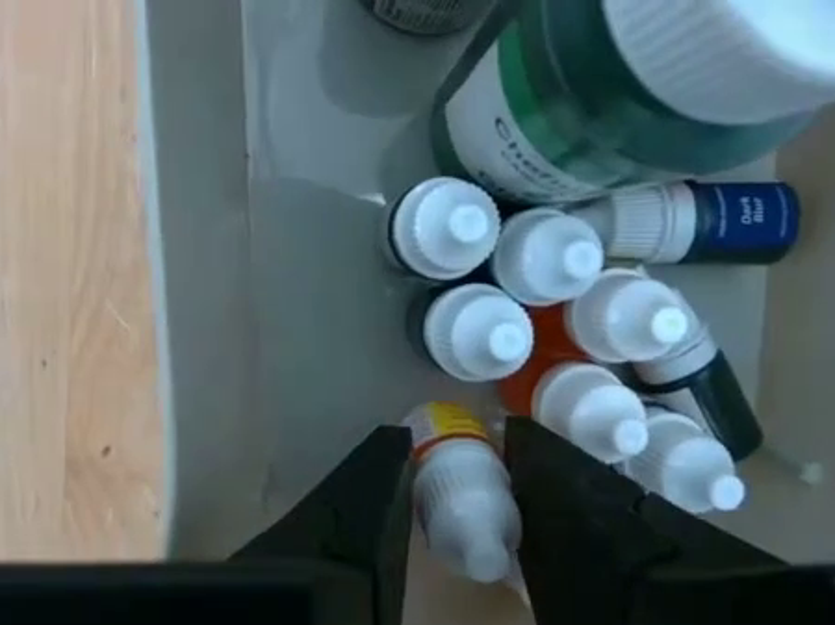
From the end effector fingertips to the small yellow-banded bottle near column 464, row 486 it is 0.021m.
